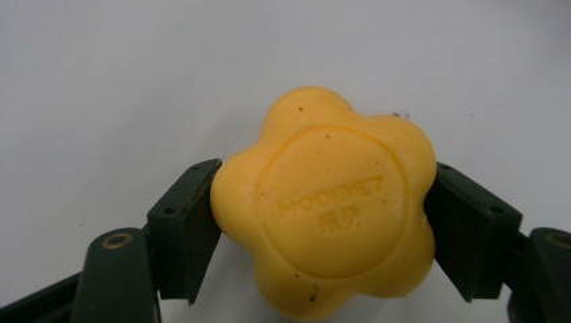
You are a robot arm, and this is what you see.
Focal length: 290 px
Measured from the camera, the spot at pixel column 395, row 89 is 13.3 cm away.
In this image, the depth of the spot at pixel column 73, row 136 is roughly 12.7 cm.
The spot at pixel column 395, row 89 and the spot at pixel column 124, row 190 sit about 12.6 cm from each other.
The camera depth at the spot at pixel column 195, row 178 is 8.3 cm.
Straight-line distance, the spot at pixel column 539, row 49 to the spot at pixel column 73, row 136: 21.8 cm.
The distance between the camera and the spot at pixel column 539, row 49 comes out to 13.8 cm.
